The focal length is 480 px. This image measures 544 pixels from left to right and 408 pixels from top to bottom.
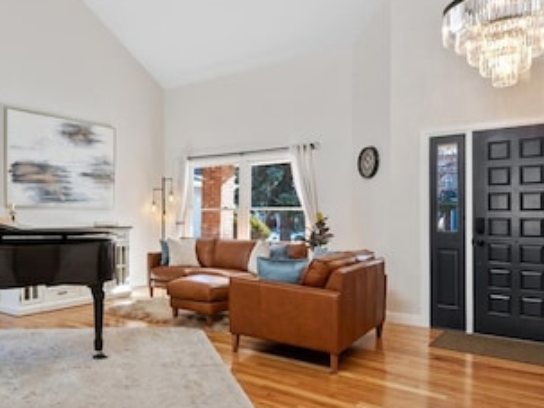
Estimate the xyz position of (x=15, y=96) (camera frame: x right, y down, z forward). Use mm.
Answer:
(-3124, -1327, 5300)

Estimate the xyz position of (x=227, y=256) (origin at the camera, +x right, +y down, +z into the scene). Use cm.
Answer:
(-65, 70, 645)

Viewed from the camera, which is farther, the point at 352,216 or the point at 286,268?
the point at 352,216

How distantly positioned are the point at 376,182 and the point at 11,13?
479 cm

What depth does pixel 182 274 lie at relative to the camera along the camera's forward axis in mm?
5872

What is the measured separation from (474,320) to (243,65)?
4332 millimetres

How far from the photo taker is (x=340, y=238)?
6434mm

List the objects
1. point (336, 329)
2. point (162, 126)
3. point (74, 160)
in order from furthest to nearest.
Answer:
point (162, 126) > point (74, 160) > point (336, 329)

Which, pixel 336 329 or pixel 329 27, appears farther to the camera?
pixel 329 27

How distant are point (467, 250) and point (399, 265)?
0.63m

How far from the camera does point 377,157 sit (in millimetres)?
6015

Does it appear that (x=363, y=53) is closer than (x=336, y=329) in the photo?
No

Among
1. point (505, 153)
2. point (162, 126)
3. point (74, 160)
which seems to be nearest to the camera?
point (505, 153)

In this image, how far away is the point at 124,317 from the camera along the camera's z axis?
4.98 meters

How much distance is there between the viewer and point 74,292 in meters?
5.49

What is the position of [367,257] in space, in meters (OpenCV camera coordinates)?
(0.77, 0.48, 4.59)

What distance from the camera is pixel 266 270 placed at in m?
4.08

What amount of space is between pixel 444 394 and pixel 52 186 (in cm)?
473

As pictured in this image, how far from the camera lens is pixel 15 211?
17.1 ft

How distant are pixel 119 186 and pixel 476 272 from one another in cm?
455

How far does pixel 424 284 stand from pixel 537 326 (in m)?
0.93

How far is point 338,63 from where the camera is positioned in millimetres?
6508

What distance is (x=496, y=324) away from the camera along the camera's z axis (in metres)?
5.08
